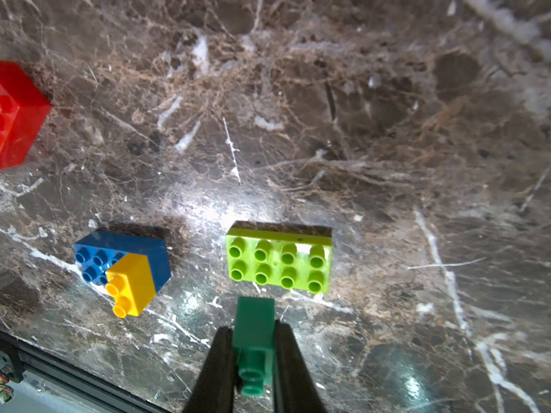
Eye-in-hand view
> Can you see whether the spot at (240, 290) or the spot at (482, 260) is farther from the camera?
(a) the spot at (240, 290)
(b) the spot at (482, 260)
a
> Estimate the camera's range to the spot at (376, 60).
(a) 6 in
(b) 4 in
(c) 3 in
b
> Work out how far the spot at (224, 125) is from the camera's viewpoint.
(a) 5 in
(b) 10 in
a
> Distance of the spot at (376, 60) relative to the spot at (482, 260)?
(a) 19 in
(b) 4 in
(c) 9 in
b
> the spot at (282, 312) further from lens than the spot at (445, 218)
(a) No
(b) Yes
b
